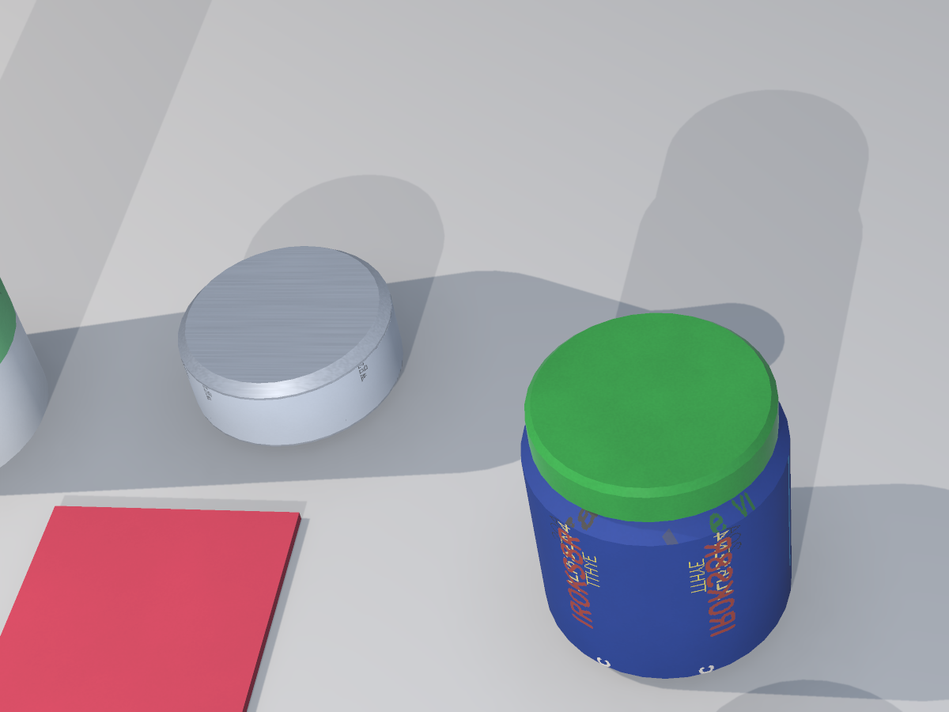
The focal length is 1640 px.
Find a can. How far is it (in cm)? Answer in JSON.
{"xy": [291, 346], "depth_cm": 62.3}
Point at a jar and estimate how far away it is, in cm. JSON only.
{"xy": [659, 494], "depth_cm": 47.1}
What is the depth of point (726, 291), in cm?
66.1
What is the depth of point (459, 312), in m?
0.68
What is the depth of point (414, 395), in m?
0.65
